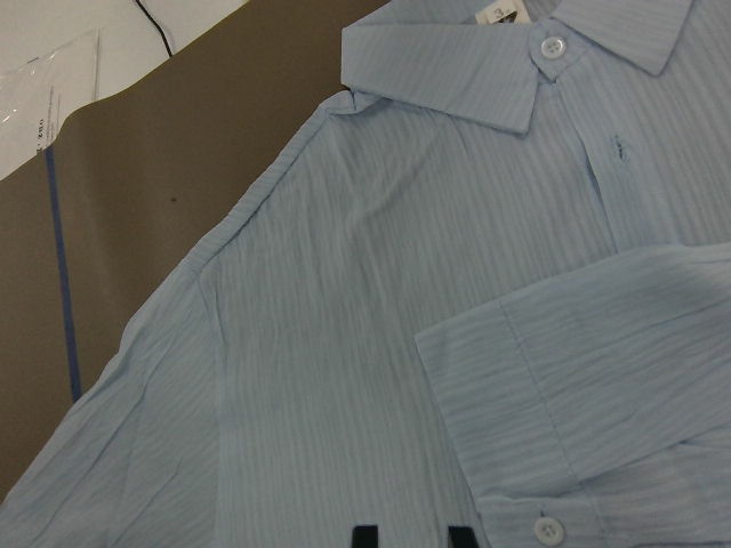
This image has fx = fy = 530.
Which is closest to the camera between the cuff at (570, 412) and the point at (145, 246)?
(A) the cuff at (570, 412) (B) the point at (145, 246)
A
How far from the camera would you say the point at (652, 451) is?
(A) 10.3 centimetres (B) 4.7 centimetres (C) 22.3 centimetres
C
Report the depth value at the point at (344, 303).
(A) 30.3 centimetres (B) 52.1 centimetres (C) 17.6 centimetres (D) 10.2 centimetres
A
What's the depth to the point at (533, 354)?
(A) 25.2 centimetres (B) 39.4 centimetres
A
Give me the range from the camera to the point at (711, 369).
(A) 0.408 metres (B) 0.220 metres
B
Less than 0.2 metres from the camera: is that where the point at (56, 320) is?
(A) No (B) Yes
A
